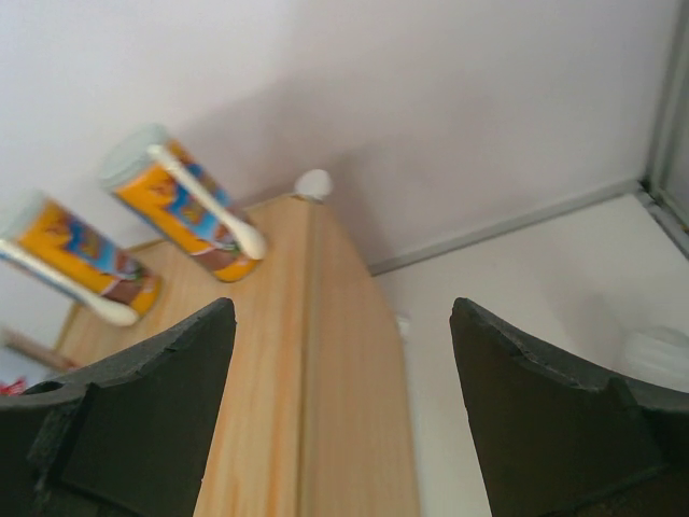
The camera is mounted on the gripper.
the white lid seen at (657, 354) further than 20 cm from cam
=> yes
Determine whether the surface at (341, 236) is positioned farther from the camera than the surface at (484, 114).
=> no
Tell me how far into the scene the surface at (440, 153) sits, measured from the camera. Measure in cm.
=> 59.3
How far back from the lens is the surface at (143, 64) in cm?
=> 45.7
